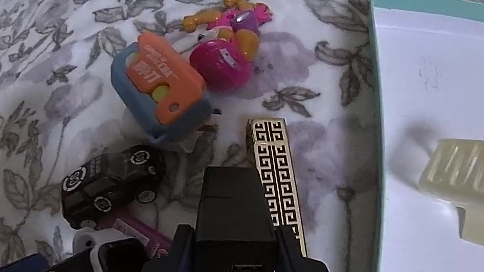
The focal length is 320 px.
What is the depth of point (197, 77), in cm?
15.7
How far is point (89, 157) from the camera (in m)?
0.212
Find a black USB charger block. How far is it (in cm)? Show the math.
Position in the image: (233, 235)
Edge pixels: (194, 235), (276, 237)
Size in the image = sqrt((276 - 194)^2 + (237 - 235)^2) = 82 px
Actual size: about 2.8 cm
Distance from the camera = focal length * actual size / size in the image = 320 * 2.8 / 82 = 10.9 cm
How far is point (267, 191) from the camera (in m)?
0.156
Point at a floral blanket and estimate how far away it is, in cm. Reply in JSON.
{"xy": [31, 77], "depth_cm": 27.2}
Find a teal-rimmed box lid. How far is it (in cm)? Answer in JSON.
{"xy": [379, 108], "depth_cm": 14.5}
